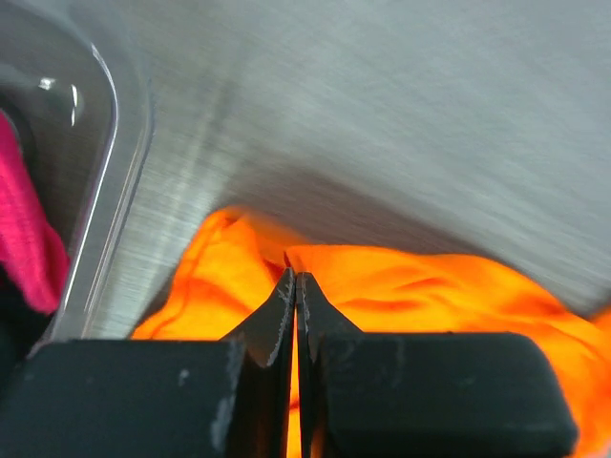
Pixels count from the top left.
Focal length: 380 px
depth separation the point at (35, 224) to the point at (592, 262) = 7.1 inches
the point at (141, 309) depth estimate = 10.0 inches
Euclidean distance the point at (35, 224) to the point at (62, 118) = 2.7 inches
